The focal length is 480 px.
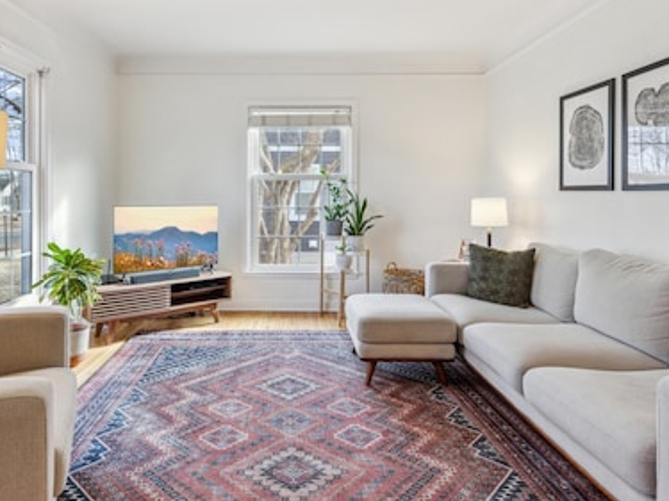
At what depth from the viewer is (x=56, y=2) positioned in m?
2.99

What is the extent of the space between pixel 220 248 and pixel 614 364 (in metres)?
3.43

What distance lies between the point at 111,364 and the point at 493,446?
2.40 m

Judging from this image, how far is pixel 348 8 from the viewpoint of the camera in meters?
3.32

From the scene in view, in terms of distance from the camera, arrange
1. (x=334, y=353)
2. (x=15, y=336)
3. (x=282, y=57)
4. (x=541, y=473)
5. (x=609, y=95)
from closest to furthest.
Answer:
(x=15, y=336)
(x=541, y=473)
(x=609, y=95)
(x=334, y=353)
(x=282, y=57)

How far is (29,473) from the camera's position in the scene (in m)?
1.18

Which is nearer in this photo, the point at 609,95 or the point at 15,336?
the point at 15,336

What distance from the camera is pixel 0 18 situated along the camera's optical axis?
257 centimetres

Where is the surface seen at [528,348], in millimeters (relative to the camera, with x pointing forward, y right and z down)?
(2396, 884, 438)

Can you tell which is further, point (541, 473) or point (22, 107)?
point (22, 107)

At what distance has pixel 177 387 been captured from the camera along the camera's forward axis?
290 cm

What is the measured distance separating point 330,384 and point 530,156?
2411 mm

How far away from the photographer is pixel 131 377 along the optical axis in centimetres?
303

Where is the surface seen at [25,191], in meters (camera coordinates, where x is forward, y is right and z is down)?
(3.10, -2.14, -0.41)

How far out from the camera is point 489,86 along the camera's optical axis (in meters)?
4.68

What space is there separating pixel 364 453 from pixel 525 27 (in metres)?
3.31

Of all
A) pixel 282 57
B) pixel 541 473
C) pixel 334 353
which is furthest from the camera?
pixel 282 57

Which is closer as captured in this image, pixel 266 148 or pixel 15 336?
pixel 15 336

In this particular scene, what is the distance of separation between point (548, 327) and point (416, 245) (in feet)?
7.18

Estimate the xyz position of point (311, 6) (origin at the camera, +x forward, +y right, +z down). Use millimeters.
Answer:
(3257, -174, -1742)

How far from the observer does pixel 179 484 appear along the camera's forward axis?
1.99 metres

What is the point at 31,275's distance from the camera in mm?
3185

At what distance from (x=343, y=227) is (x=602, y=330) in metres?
2.32
